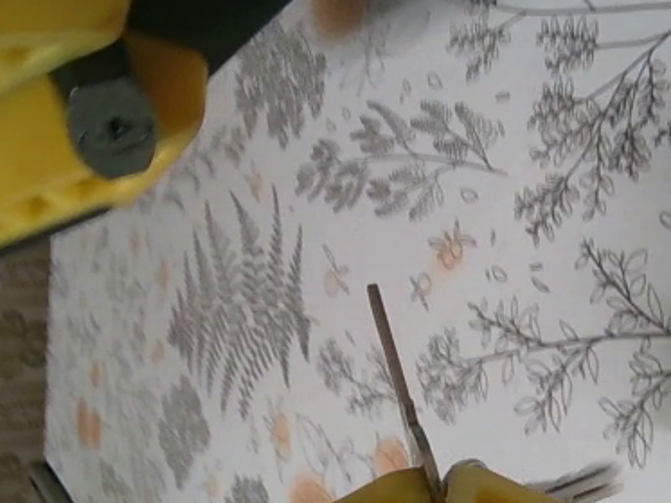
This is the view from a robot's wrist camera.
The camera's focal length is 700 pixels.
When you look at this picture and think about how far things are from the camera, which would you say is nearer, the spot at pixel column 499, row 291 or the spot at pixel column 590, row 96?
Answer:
spot at pixel column 590, row 96
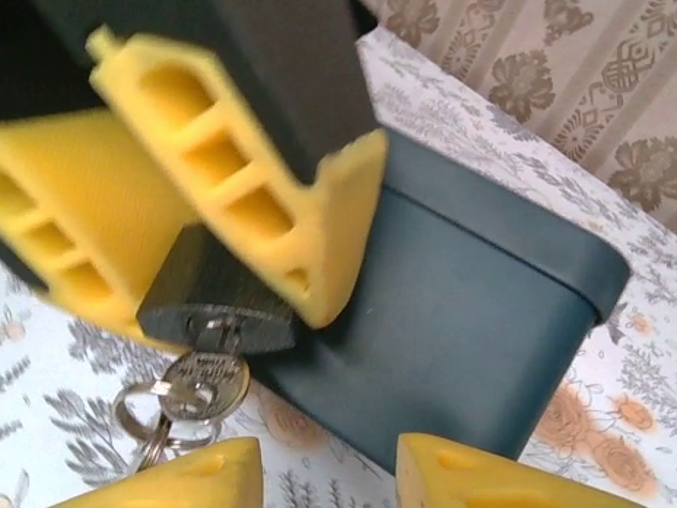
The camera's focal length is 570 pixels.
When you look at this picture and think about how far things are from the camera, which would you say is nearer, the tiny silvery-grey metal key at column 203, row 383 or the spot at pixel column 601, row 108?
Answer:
tiny silvery-grey metal key at column 203, row 383
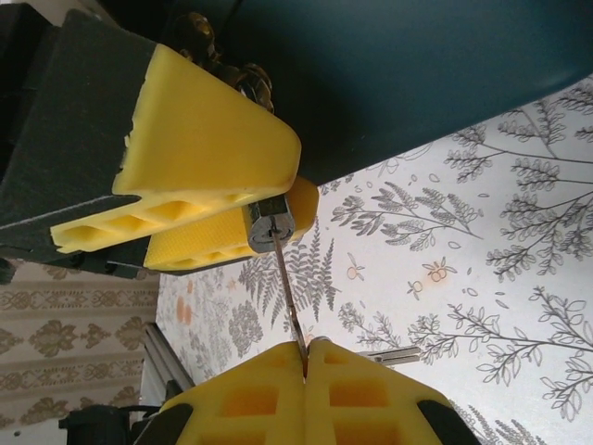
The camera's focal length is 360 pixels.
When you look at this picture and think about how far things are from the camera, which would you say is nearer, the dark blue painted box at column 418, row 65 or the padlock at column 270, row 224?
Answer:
dark blue painted box
